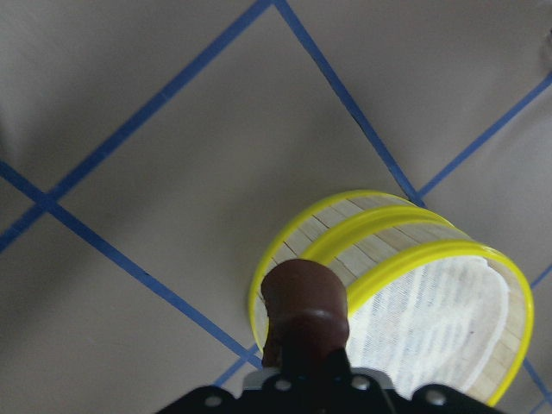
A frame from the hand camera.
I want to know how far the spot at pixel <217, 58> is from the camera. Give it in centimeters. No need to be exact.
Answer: Estimated at 30 cm.
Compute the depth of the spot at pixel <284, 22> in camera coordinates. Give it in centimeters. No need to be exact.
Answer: The camera is 31 cm from the spot at pixel <284, 22>.
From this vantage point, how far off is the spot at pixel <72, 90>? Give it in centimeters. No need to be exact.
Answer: Close to 27 cm.
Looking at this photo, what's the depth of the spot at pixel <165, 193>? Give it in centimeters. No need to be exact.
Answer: 32 cm from the camera.
